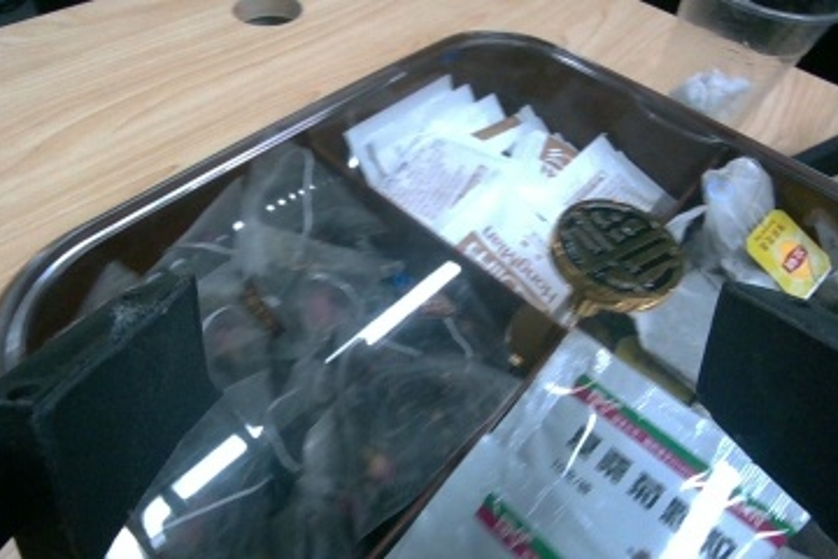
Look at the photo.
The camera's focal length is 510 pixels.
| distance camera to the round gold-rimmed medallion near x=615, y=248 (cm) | 13 |
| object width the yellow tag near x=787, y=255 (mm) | 32 |
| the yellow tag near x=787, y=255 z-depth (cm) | 20 |
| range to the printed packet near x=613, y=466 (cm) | 13 |
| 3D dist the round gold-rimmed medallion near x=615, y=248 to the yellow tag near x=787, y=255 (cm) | 12 |
